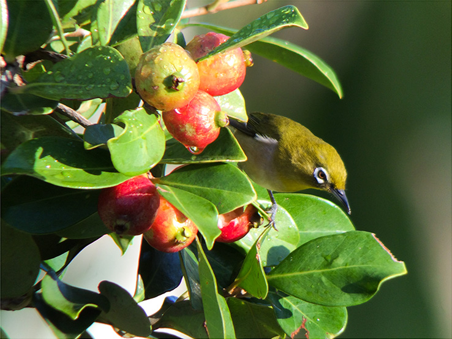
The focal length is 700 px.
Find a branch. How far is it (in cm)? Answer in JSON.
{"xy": [73, 115], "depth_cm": 28.3}
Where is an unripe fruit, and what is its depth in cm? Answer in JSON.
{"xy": [166, 76], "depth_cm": 24.9}
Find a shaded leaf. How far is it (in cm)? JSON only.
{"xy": [337, 270], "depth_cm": 29.2}
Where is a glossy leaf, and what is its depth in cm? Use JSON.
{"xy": [290, 57], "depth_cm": 31.9}
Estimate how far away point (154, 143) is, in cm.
25.8
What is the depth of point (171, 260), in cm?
33.7
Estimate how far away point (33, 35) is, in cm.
26.9
